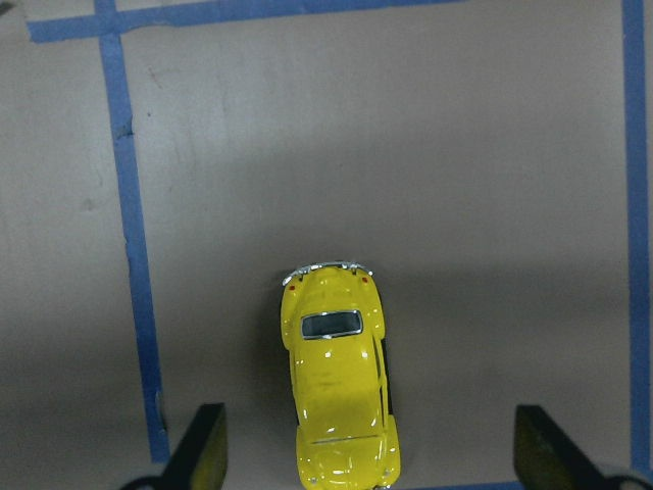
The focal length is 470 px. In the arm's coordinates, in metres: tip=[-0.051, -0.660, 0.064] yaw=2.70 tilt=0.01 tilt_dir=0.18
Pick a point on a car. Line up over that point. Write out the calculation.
Car: at (332, 313)
Going straight down, the gripper lands at: (360, 376)
Gap right in the picture: about -0.011 m
Gap up in the picture: about 0.025 m
Picture right, in the arm's axes = (cos(yaw), sin(yaw)) = (cos(2.70), sin(2.70)) = (-0.904, 0.427)
Picture up, in the arm's axes = (-sin(yaw), cos(yaw)) = (-0.427, -0.904)
Move = gap right * picture right + gap up * picture up = -0.011 * (-0.904, 0.427) + 0.025 * (-0.427, -0.904) = (-0.001, -0.027) m
Target = tip + move = (-0.051, -0.660) + (-0.001, -0.027) = (-0.052, -0.687) m
Length of the move = sqrt((-0.001)^2 + (-0.027)^2) = 0.027 m
Lined up before moving (within 0.02 m)? 0.027 >= 0.02, so no
